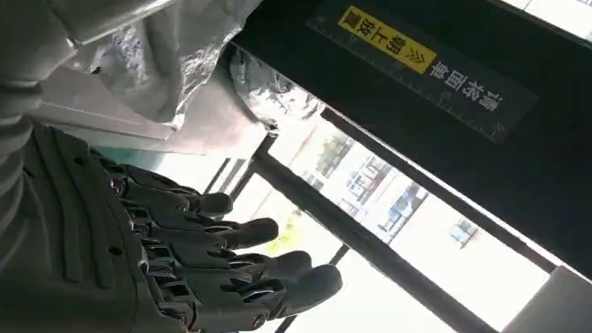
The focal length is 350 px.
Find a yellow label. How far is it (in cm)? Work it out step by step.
Position in the image: (358, 22)
Edges: (344, 14), (430, 64)
Size in the image = √((430 − 344)² + (64 − 14)²) = 99 px
True size ≈ 9.1 cm
Distance = focal length × true size / size in the image = 350 × 9.1 / 99 = 32.2 cm
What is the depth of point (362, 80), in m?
0.320
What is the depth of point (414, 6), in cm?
31.2
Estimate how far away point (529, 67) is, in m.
0.280
